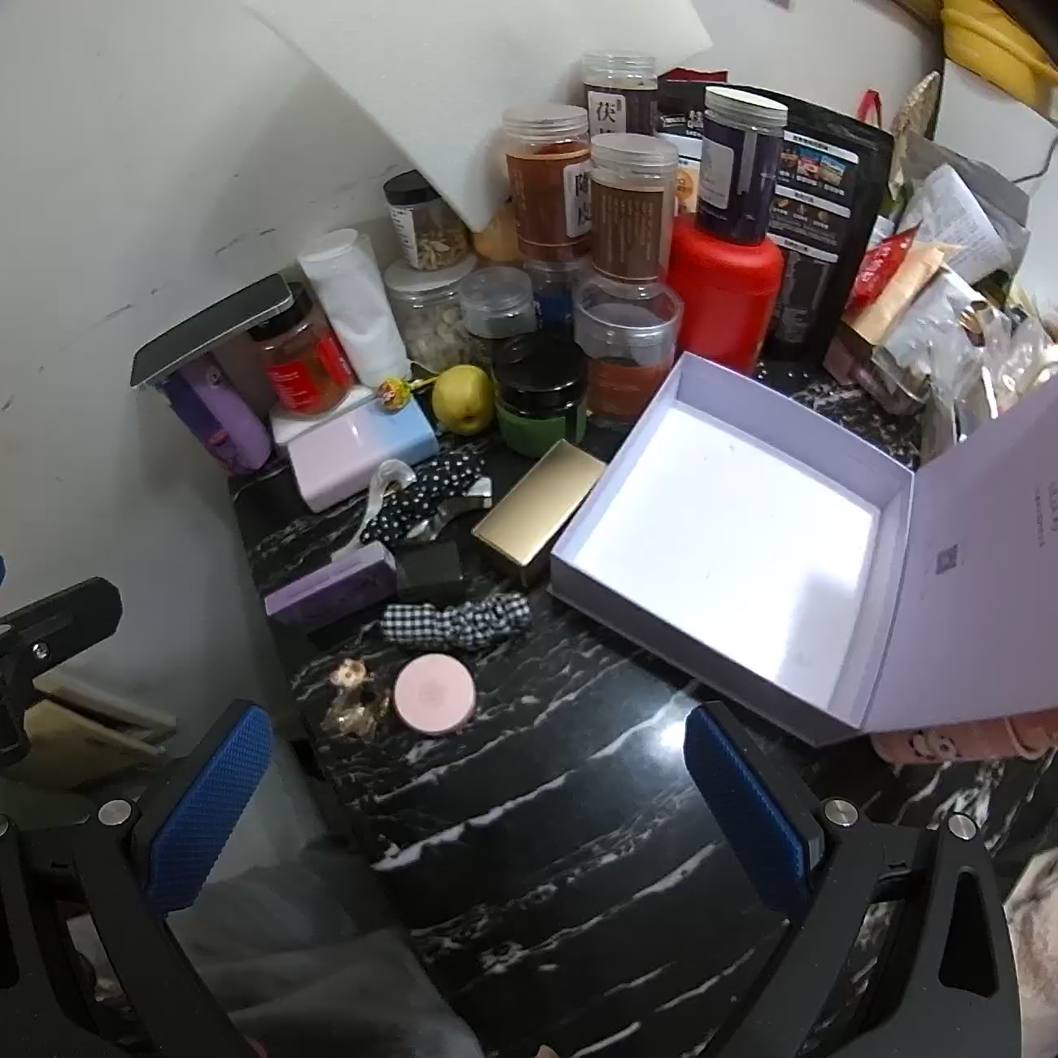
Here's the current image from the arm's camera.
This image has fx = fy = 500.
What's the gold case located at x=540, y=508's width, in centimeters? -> 4.5 centimeters
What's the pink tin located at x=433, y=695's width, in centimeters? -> 5.3 centimeters
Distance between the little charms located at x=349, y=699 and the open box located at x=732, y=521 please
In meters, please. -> 0.301 meters
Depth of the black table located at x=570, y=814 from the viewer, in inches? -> 10.8 inches
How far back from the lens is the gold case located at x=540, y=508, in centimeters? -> 33.3 centimeters
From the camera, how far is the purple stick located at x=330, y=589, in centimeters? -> 31.4 centimeters
